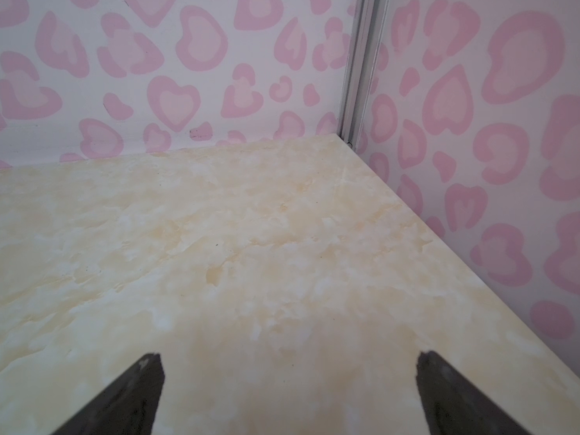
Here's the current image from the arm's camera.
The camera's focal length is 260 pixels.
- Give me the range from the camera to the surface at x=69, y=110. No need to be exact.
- It's about 363 millimetres away.
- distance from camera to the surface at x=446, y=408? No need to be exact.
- Roughly 79 millimetres.
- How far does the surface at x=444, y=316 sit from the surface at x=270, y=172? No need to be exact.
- Looks like 260 millimetres.
